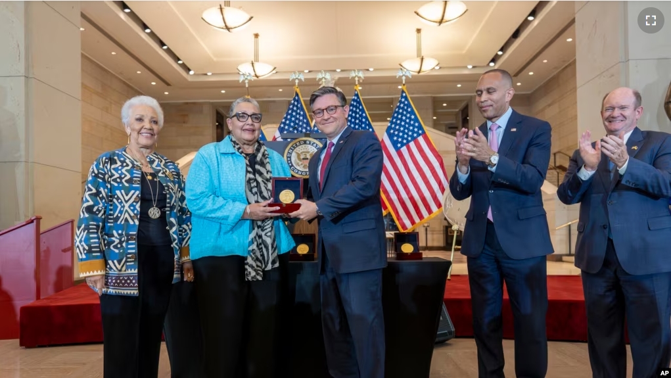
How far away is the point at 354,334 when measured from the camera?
7.41ft

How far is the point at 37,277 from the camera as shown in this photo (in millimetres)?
4750

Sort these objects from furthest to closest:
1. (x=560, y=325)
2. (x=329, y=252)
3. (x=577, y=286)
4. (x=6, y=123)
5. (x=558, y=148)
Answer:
(x=558, y=148)
(x=6, y=123)
(x=577, y=286)
(x=560, y=325)
(x=329, y=252)

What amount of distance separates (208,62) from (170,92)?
3432mm

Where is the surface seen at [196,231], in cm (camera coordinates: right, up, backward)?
(-75, -23, -240)

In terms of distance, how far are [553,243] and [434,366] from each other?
7767mm

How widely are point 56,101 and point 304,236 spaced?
541cm

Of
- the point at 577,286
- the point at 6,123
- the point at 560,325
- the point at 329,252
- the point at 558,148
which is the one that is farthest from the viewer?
the point at 558,148

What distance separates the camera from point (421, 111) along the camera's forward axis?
17281mm

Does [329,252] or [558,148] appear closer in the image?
[329,252]

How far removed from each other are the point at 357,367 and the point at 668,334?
1.64 meters

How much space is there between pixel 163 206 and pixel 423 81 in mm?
14322

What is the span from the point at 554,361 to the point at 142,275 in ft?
10.2

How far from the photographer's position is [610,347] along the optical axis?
2.46 metres

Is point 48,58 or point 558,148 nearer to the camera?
point 48,58

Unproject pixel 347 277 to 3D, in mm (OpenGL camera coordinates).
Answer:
(60, -452, -2268)

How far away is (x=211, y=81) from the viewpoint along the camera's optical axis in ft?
49.6

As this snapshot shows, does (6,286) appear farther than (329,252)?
Yes

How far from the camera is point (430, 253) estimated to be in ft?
43.5

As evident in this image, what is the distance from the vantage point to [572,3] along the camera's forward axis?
9.47 metres

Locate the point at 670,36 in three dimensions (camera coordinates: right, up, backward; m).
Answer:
(3.50, 1.59, -4.65)

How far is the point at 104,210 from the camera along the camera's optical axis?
214cm

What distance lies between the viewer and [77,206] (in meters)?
6.93
